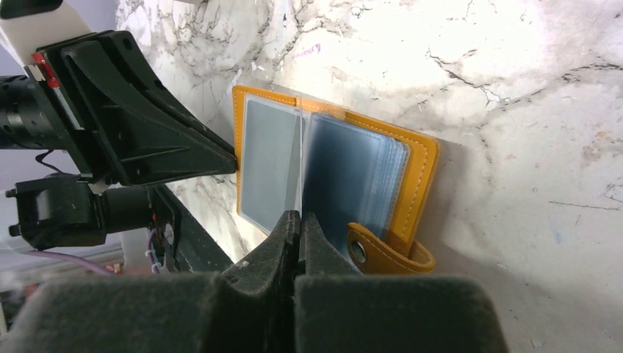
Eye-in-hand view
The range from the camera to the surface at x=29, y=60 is 18 centimeters.
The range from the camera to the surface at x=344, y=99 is 17 centimeters.
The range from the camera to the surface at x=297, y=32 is 19 centimeters.
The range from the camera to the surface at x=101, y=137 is 21 centimeters.
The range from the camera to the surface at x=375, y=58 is 15 centimeters.
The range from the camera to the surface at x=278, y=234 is 11 centimeters.
